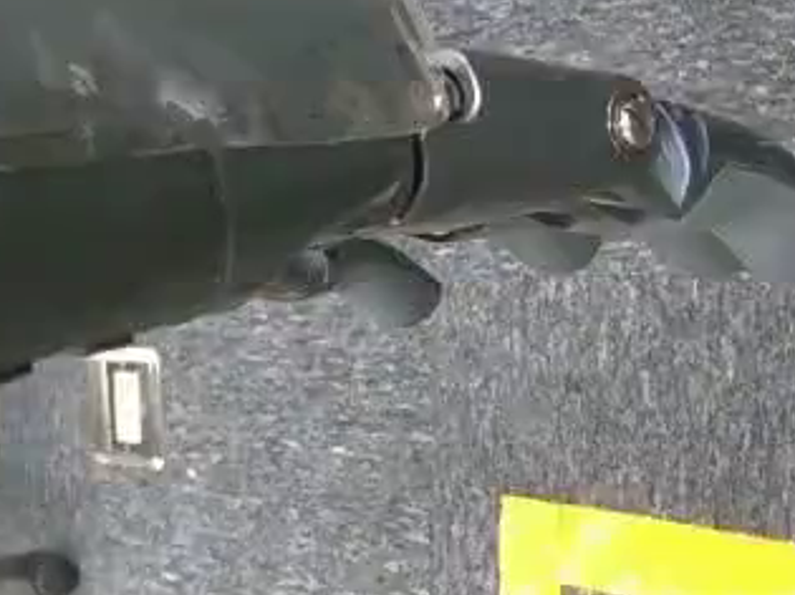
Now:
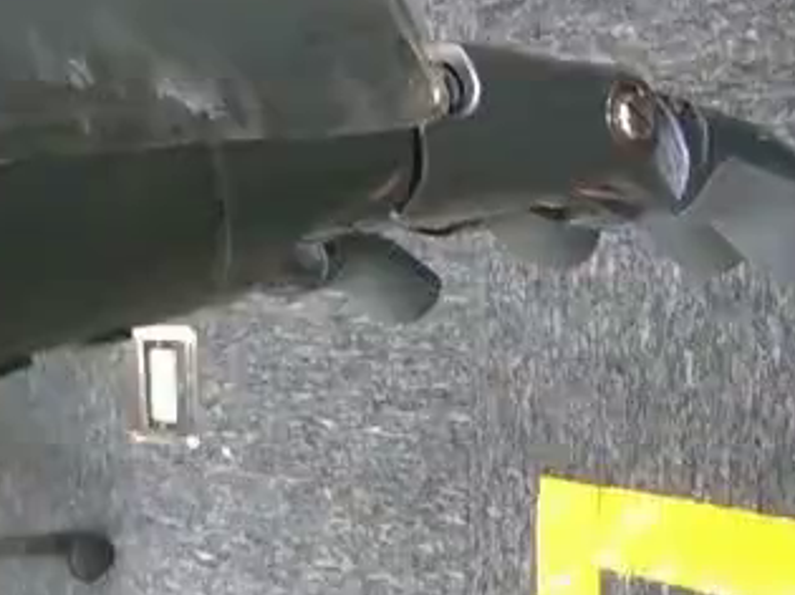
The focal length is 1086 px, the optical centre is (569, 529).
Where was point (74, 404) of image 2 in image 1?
[37, 426]
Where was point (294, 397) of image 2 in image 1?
[258, 418]
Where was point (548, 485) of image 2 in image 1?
[511, 503]
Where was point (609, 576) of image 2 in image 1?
[571, 591]
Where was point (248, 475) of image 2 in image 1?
[213, 495]
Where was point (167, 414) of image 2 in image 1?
[132, 436]
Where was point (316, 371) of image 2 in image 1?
[280, 393]
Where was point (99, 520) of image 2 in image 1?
[63, 542]
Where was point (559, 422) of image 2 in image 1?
[519, 441]
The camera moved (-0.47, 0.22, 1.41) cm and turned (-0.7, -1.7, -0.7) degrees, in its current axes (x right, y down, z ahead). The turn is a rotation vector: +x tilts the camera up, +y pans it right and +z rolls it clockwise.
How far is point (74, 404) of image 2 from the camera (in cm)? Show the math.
Same point in image 1: (37, 426)
Lens distortion: small
With the camera's turn undone = (37, 426) rotated by (0.7, 1.7, 0.7) degrees = (77, 408)
Shift in y = 408 - 404 = 4 px, too small to triangulate
Depth: about 107.1 cm
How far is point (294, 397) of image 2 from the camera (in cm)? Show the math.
Same point in image 1: (258, 418)
Lens distortion: small
With the camera's turn undone = (258, 418) rotated by (0.7, 1.7, 0.7) degrees = (294, 402)
Shift in y = 402 - 397 = 5 px, too small to triangulate
Depth: about 88.6 cm
